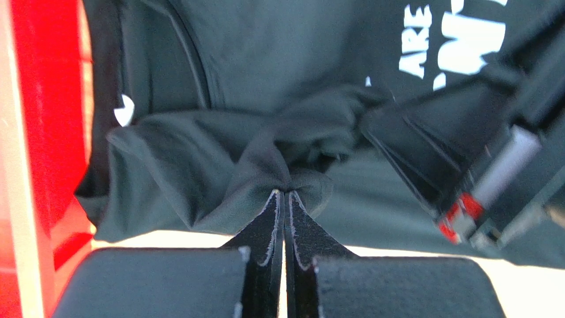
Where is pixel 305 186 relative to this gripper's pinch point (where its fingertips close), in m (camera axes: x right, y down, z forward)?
(0.011, -0.005, 0.014)

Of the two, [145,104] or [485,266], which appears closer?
[145,104]

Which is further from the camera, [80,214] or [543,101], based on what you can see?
[80,214]

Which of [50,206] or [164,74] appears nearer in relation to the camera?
[50,206]

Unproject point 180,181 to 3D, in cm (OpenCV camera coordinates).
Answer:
(-7.3, 1.3, 19.7)

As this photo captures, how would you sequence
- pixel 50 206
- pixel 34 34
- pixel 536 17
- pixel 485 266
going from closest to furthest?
pixel 34 34 < pixel 50 206 < pixel 536 17 < pixel 485 266

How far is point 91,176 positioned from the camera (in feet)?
0.754

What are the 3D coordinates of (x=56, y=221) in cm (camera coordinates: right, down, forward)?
(-15.6, 4.0, 19.2)

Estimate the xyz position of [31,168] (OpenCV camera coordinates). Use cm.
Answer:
(-14.3, 0.4, 15.8)

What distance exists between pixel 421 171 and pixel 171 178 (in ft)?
0.511

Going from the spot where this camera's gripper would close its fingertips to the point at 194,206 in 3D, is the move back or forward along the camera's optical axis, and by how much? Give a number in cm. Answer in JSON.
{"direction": "forward", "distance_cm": 4.8}

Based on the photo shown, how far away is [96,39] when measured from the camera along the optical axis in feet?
0.679

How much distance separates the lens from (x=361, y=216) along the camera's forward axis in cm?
24.8

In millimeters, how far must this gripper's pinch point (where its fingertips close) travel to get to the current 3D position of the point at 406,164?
69

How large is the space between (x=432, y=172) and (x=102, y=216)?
229 millimetres

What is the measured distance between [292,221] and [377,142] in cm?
9.5

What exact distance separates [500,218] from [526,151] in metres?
0.026

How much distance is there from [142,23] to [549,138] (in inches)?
9.30

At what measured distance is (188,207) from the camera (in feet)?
0.632

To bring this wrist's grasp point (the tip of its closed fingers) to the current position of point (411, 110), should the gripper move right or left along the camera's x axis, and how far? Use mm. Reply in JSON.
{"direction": "right", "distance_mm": 68}

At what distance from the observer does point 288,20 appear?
20.4 cm

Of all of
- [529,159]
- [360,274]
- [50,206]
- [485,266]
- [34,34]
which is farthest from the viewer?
[485,266]

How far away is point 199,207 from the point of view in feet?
0.652

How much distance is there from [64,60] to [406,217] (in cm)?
28.0

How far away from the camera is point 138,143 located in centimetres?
19.6

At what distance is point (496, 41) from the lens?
0.208 meters

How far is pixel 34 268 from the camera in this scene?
174mm
